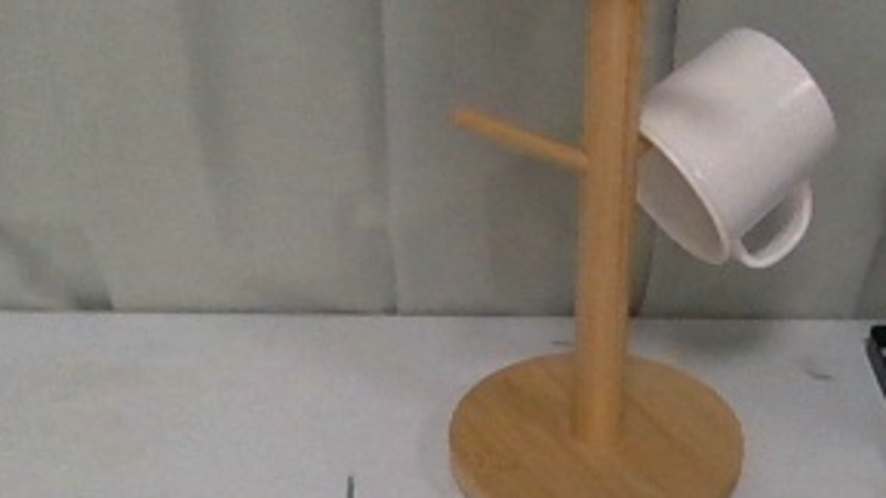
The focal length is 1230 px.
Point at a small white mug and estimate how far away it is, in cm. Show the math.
Position in the image: (739, 127)
Endpoints: (662, 229), (810, 81)
Size in pixels = sqrt((810 - 662)**2 + (229 - 81)**2) = 209 px
Physical size ~ 8.4 cm
Depth = focal length * physical size / size in pixels = 1230 * 8.4 / 209 = 49.4 cm
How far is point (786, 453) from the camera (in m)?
0.540
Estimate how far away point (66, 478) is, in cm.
51.8
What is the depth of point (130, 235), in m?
0.589
